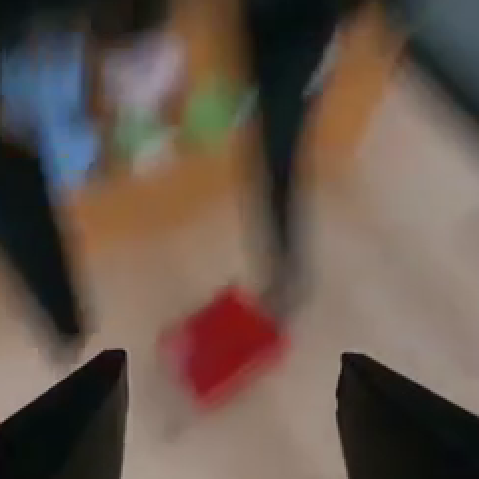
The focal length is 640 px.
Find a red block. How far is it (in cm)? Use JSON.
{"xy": [222, 341], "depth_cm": 33.0}
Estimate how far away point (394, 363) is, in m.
0.34
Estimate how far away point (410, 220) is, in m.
0.37
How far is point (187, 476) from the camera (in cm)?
33.4
